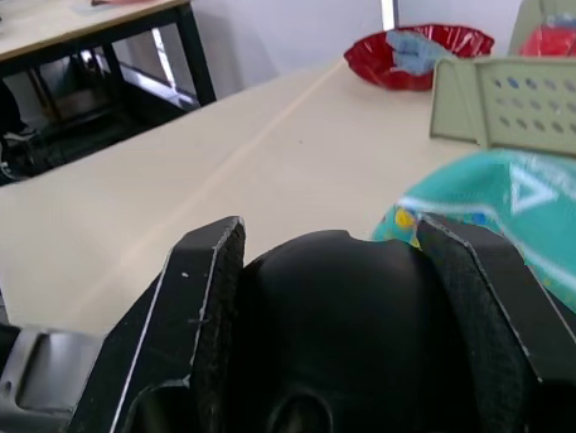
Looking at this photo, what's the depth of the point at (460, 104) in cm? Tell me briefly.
Roughly 52.8cm from the viewpoint.

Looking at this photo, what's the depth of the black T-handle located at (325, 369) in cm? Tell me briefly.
Roughly 6.9cm from the viewpoint.

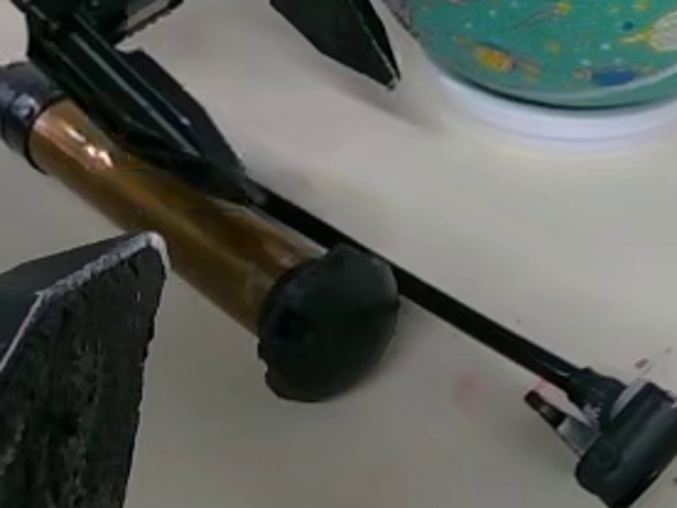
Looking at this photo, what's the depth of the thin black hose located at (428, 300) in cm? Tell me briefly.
Roughly 27.8cm from the viewpoint.

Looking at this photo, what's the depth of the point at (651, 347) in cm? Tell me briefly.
Roughly 26.0cm from the viewpoint.

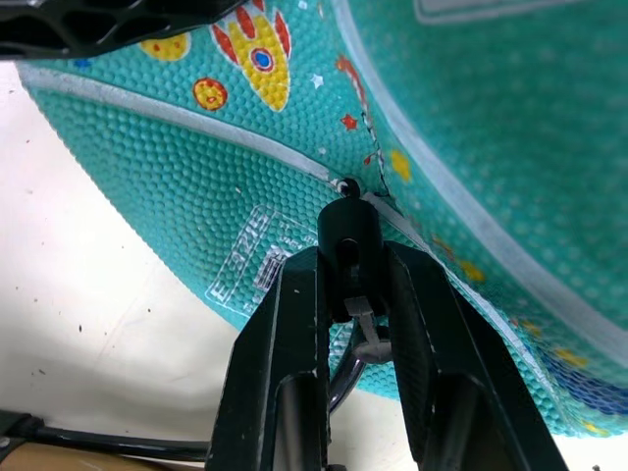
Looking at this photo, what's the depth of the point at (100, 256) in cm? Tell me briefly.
Roughly 18.5cm from the viewpoint.

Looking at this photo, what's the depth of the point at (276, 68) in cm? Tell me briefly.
Roughly 9.5cm from the viewpoint.

